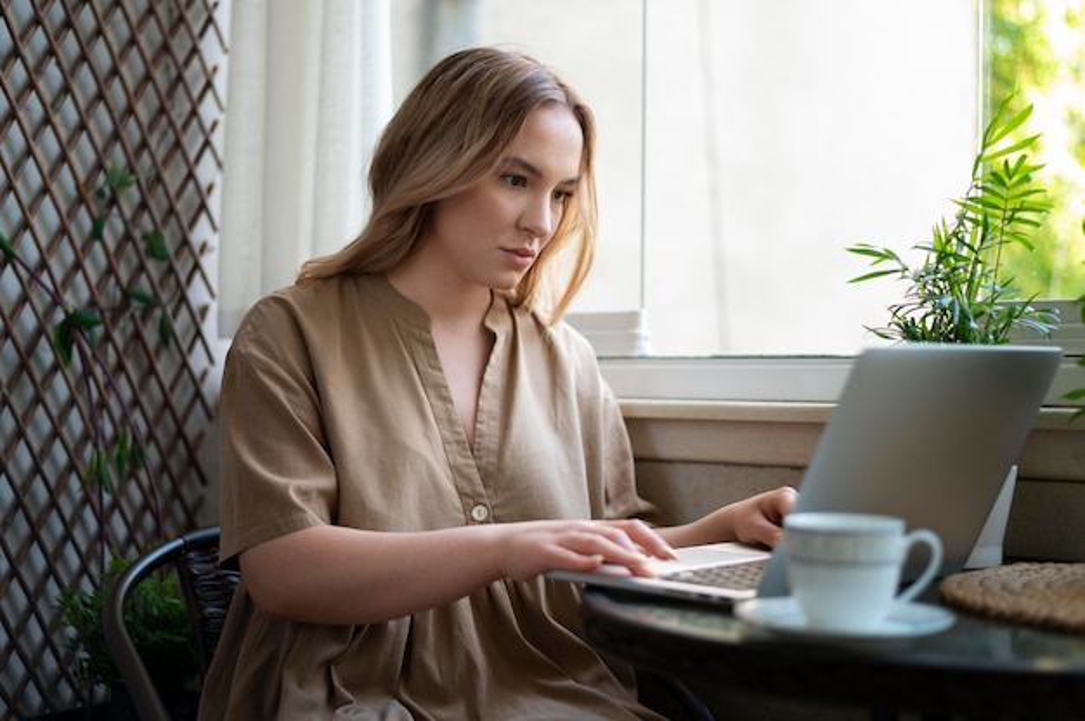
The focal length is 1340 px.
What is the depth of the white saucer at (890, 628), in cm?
93.3
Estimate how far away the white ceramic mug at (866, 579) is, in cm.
88.6
